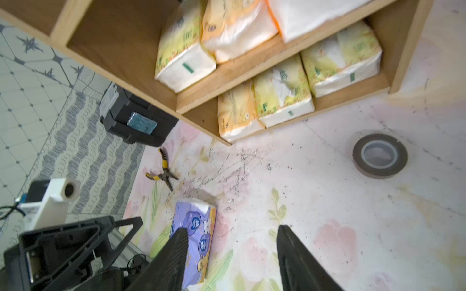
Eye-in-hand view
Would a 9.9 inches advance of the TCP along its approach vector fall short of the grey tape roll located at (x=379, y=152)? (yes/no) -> No.
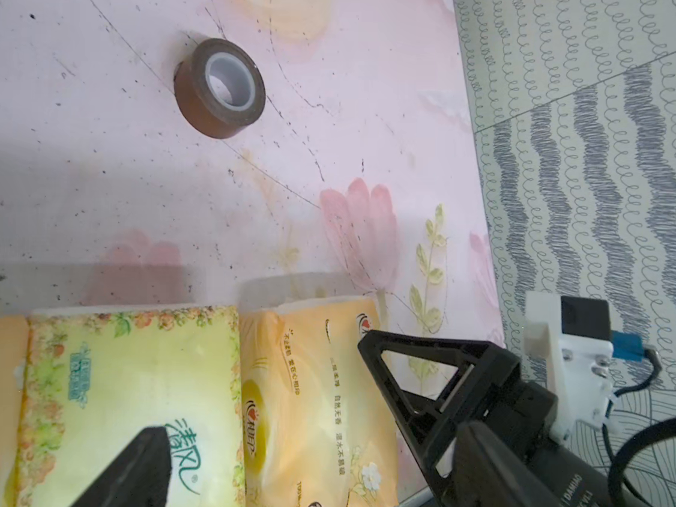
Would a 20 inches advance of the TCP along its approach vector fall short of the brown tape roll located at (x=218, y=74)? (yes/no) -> No.
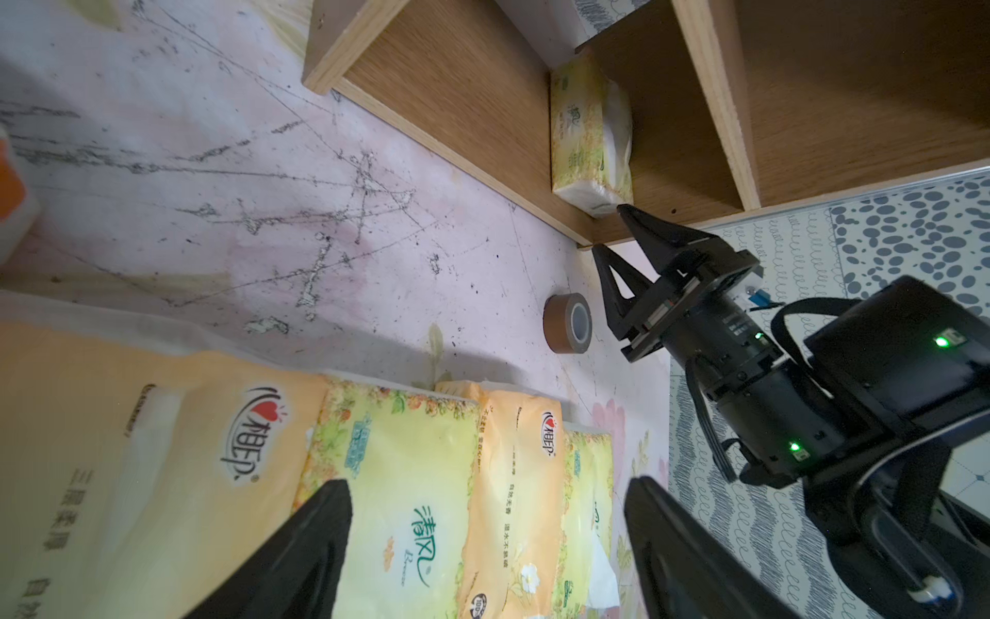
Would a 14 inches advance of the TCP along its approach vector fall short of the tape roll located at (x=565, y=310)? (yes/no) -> No.
